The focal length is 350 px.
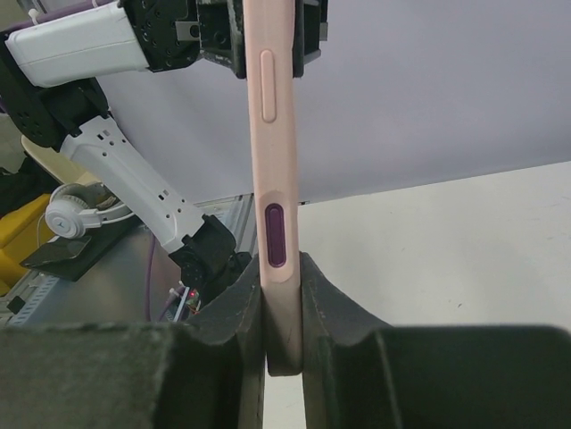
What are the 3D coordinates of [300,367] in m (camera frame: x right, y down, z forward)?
(0.004, 0.047, 0.110)

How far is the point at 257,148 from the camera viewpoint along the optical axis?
0.317 feet

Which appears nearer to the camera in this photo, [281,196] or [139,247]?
[281,196]

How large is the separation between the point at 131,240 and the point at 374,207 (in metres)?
0.550

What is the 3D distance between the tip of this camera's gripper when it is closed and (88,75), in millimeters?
315

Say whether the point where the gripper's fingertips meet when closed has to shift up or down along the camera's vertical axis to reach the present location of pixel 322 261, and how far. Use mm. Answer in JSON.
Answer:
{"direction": "down", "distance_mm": 54}

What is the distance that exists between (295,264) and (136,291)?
0.634 m

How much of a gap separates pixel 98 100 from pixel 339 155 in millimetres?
476

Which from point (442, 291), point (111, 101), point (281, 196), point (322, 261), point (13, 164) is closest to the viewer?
point (281, 196)

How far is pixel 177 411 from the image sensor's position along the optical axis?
0.120 ft

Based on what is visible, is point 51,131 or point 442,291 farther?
point 442,291

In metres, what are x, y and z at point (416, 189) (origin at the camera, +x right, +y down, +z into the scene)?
(0.257, -0.058, 0.688)

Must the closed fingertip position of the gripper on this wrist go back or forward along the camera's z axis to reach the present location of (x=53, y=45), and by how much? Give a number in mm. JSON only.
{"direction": "forward", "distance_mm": 177}

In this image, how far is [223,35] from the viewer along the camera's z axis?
0.173 meters

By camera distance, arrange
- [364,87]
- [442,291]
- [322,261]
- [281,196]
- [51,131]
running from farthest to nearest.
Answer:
[364,87]
[322,261]
[442,291]
[51,131]
[281,196]

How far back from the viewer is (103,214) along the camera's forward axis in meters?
0.779

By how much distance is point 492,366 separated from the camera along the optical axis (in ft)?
0.102

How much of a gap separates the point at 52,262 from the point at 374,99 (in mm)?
770

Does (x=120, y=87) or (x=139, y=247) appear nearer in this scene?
(x=120, y=87)

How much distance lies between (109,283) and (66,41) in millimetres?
500

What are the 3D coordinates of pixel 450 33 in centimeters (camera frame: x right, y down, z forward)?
(27.9, -31.7, 58.8)

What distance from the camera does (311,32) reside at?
12.4 centimetres

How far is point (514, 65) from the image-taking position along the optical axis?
0.609 m

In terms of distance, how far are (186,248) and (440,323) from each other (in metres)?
0.349

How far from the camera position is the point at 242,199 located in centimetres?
82.1

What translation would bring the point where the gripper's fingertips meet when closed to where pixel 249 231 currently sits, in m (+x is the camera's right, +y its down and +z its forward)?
(-0.075, 0.006, 0.566)

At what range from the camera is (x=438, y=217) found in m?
0.609
